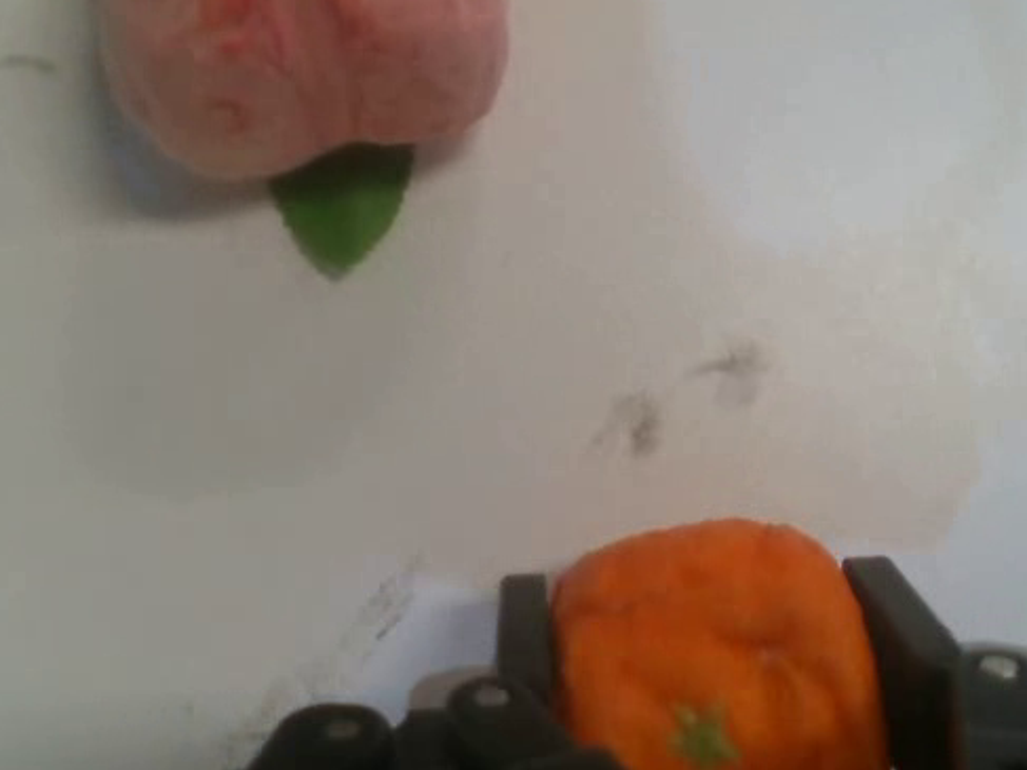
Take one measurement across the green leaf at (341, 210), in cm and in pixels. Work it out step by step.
True span ≈ 2.4 cm
Edge pixels: (291, 236), (410, 176)
Span in the image = √((410 - 291)² + (236 - 176)²) = 133 px
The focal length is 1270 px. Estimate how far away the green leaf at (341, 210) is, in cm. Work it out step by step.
Depth = focal length · true span / span in the image = 1270 · 2.4 / 133 = 22.9 cm
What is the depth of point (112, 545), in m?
0.223
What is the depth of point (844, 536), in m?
0.220
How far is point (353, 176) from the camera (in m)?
0.228
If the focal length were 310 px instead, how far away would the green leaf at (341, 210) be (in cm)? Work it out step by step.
Depth = focal length · true span / span in the image = 310 · 2.4 / 133 = 5.6 cm
